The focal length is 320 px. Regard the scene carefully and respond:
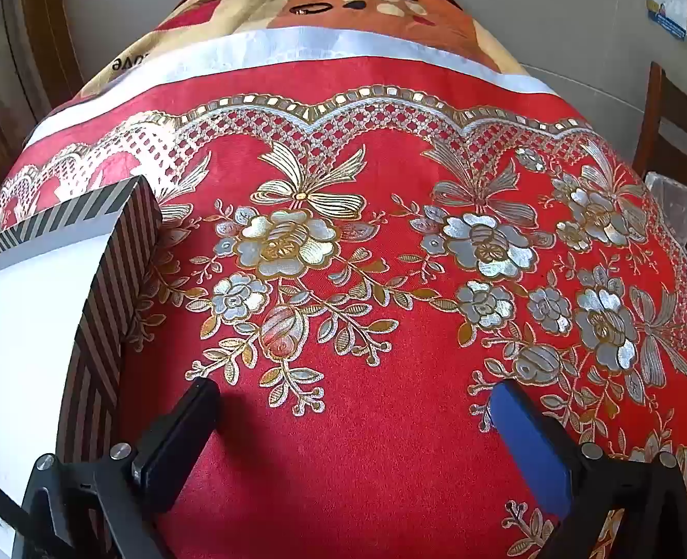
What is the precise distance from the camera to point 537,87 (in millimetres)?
224

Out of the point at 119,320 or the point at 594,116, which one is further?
the point at 594,116

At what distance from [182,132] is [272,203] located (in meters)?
0.109

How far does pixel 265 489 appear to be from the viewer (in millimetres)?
91

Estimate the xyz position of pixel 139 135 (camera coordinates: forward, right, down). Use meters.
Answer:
(0.202, -0.167, -0.119)

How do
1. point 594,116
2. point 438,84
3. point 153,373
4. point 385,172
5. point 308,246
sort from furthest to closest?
point 594,116 > point 438,84 > point 385,172 > point 308,246 > point 153,373

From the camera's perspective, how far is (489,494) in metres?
0.085

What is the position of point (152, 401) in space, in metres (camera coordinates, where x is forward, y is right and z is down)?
(0.109, -0.081, 0.050)

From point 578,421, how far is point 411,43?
11.70 inches

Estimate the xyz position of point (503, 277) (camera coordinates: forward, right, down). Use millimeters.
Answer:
(141, 78, -1)

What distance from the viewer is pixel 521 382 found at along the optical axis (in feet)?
0.360

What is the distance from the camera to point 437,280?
5.60 inches

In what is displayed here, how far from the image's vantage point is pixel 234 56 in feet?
0.710

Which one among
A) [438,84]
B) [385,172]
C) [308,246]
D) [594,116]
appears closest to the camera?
[308,246]

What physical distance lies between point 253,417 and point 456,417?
0.075 metres

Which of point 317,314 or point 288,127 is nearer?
point 317,314

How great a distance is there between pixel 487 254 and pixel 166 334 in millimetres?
160

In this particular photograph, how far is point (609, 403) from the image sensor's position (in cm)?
9.8

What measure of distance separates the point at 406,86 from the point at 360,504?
253 mm

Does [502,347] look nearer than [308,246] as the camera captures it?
Yes

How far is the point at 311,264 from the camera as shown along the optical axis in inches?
5.92

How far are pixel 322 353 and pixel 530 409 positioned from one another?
0.261ft

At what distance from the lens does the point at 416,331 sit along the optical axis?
12.7 cm
